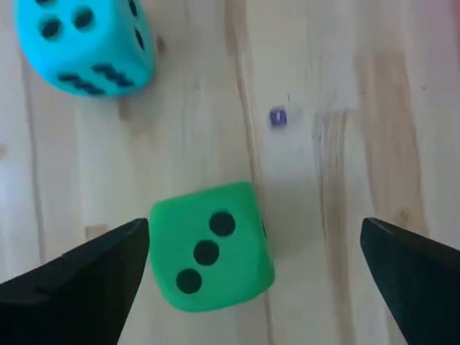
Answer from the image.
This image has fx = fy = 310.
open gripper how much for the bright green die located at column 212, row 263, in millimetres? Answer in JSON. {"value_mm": 75}
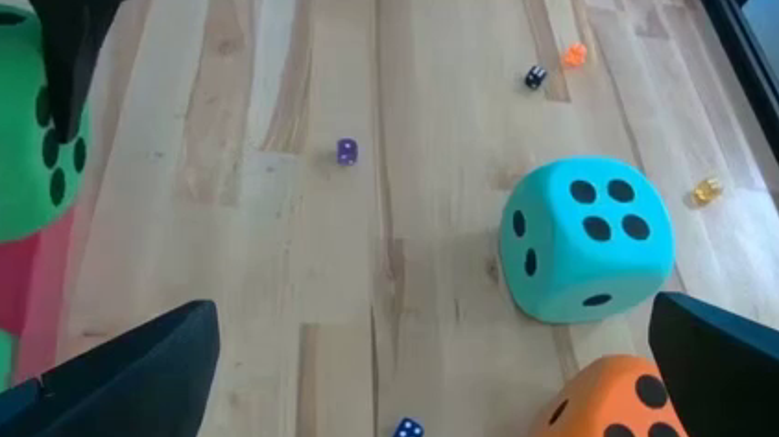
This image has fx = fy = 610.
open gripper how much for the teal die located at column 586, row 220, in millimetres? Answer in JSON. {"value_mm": 103}
